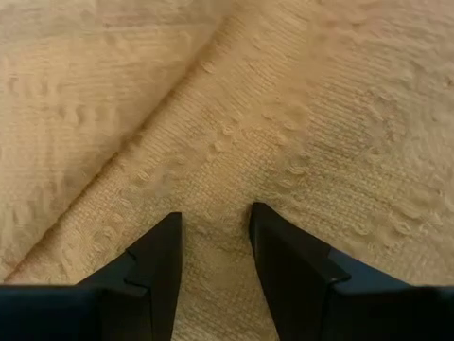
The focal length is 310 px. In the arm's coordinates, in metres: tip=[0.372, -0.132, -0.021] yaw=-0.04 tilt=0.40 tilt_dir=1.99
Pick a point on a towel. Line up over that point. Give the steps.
Towel: pixel (216, 223)
Going straight down, the gripper lands at: (216, 226)
Gap right in the picture ≈ 0.000 m
Gap up in the picture ≈ 0.002 m
Picture right, in the arm's axes = (cos(yaw), sin(yaw)) = (cos(-0.04), sin(-0.04)) = (0.999, -0.040)
Picture up, in the arm's axes = (-sin(yaw), cos(yaw)) = (0.040, 0.999)
Move = gap right · picture right + gap up · picture up = 0.000 · (0.999, -0.040) + 0.002 · (0.040, 0.999) = (0.000, 0.002) m
New position = tip + move = (0.372, -0.132) + (0.000, 0.002) = (0.372, -0.130) m
Length of the move = √(0.000² + 0.002²) = 0.002 m
Lined up before the move (within 0.02 m)? 0.002 < 0.02, so yes
